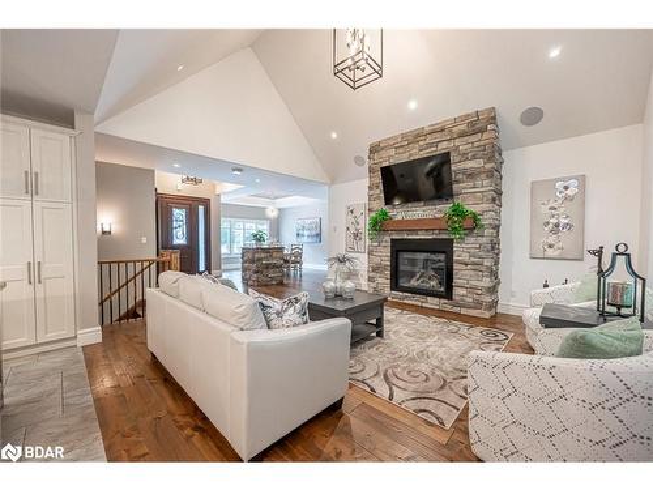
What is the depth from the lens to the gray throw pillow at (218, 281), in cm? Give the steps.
Opposite edges: (199, 273), (236, 287)
Physical size across the view ≈ 42.1 cm
Apparent size = √((236 - 199)² + (287 - 273)²) = 40 px
Focal length ≈ 270 px
Depth = focal length · physical size / apparent size = 270 · 42.1 / 40 = 284.2 cm
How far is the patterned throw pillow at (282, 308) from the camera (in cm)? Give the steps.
Opposite edges: (248, 293), (308, 297)
Physical size across the view ≈ 38.6 cm
Apparent size = √((308 - 248)² + (297 - 293)²) = 60 px
Depth = focal length · physical size / apparent size = 270 · 38.6 / 60 = 173.7 cm
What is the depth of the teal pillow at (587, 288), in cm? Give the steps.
Opposite edges: (587, 275), (587, 301)
Physical size across the view ≈ 26.9 cm
Apparent size = 301 - 275 = 26 px
Depth = focal length · physical size / apparent size = 270 · 26.9 / 26 = 279.3 cm
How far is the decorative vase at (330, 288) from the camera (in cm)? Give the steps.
Opposite edges: (329, 279), (329, 298)
Physical size across the view ≈ 21.8 cm
Apparent size = 298 - 279 = 19 px
Depth = focal length · physical size / apparent size = 270 · 21.8 / 19 = 309.8 cm
